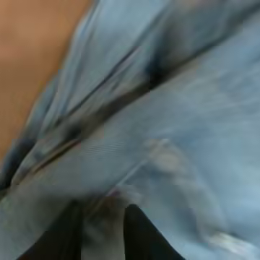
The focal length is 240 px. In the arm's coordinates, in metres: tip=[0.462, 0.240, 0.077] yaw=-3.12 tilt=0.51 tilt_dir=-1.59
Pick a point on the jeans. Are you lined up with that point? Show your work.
Jeans: pixel (198, 144)
Spot straight below the gripper: (101, 183)
Error right in the picture ≈ 0.075 m
Error up in the picture ≈ 0.028 m
Picture right, in the arm's axes = (cos(yaw), sin(yaw)) = (cos(-3.12), sin(-3.12)) = (-1.000, -0.022)
Picture up, in the arm's axes = (-sin(yaw), cos(yaw)) = (0.022, -1.000)
Move = error right × picture right + error up × picture up = 0.075 × (-1.000, -0.022) + 0.028 × (0.022, -1.000) = (-0.074, -0.030) m
New position = tip + move = (0.462, 0.240) + (-0.074, -0.030) = (0.388, 0.210) m
Distance to move = √((-0.074)² + (-0.030)²) = 0.080 m
Lined up (within 0.02 m)? 0.080 ≥ 0.02, so no
